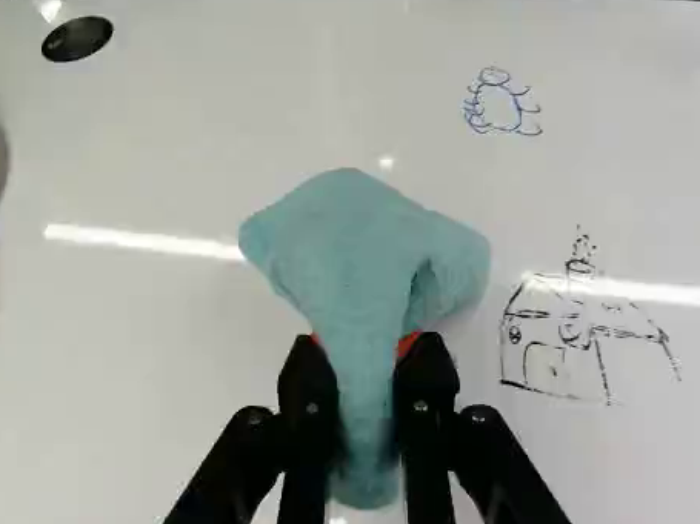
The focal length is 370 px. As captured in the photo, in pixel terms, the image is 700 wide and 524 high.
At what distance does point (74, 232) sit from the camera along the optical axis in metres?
0.34

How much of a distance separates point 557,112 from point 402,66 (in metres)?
0.17

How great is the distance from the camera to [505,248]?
0.974 feet

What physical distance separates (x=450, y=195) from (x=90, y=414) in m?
0.33

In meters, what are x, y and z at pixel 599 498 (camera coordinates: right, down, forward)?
(0.154, 0.147, 0.218)

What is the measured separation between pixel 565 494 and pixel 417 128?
0.32 m

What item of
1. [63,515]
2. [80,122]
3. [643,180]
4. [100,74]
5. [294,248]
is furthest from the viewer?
[100,74]

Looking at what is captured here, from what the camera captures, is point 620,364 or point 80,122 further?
point 80,122

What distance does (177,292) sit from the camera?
0.30 m

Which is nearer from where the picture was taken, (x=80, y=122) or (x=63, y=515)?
(x=63, y=515)

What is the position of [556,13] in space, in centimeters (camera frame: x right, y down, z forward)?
(24.4, -29.5, 42.0)

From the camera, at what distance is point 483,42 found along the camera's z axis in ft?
1.34

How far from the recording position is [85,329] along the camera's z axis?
296 millimetres

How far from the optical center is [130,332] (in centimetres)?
29.2

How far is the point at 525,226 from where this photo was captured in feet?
1.00

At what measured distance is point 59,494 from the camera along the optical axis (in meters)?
0.25

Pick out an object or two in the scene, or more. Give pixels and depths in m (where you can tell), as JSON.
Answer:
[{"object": "green towel", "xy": [357, 238]}, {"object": "small blue doodle", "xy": [502, 106], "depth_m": 0.364}, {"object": "black house-like drawing", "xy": [580, 340], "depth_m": 0.260}]

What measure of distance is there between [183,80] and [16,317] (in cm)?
28.5
